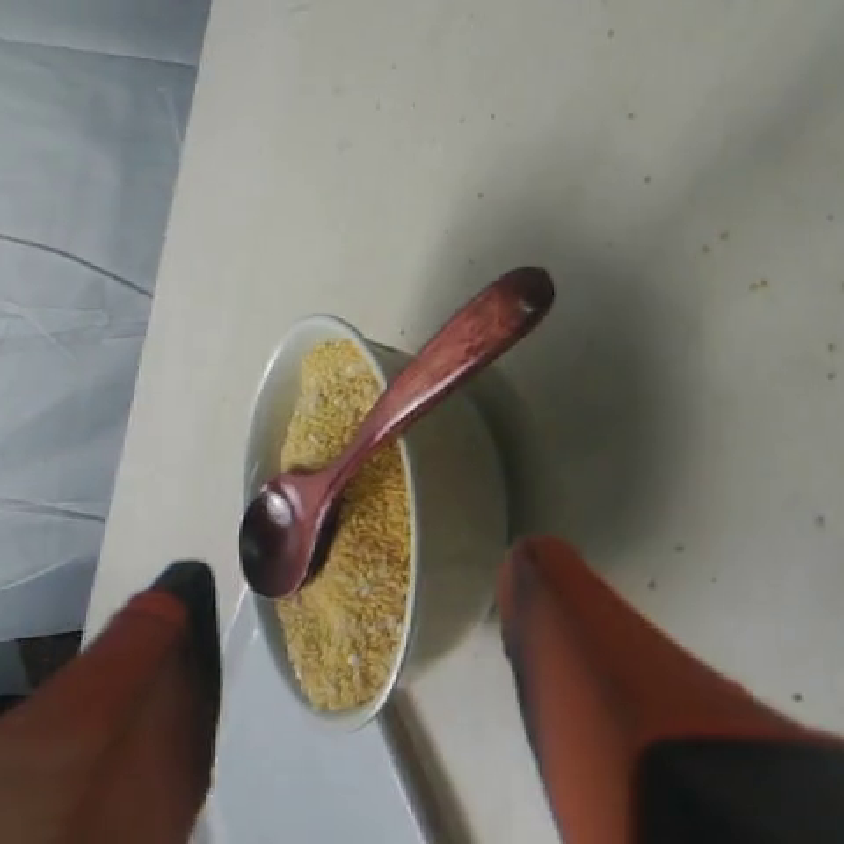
The small white bowl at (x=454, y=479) lies ahead of the gripper tips, along the gripper axis, by 109mm.
With respect to the fingers, the spoon is located on the left.
The lateral move that lines the hand up with the small white bowl is 26mm right.
